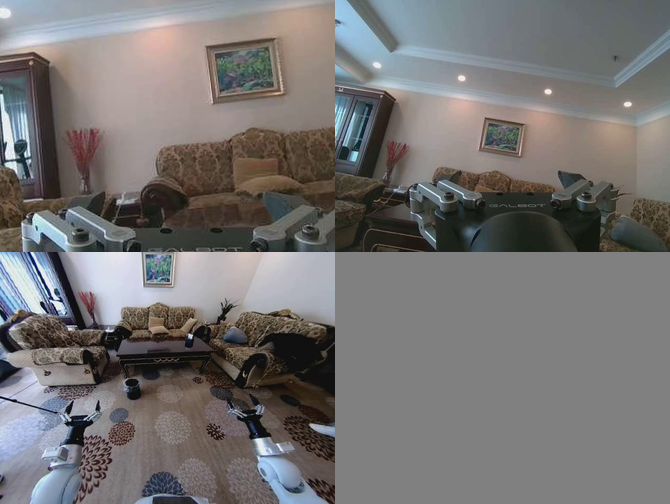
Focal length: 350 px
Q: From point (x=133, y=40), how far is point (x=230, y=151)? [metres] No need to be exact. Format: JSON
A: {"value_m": 1.6}
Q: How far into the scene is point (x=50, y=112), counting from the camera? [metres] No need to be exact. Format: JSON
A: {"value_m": 3.8}
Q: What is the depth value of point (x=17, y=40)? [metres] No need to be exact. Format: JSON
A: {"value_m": 4.0}
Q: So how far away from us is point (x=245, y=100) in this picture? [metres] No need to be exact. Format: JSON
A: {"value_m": 3.8}
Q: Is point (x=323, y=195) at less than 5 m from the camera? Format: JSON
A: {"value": true}
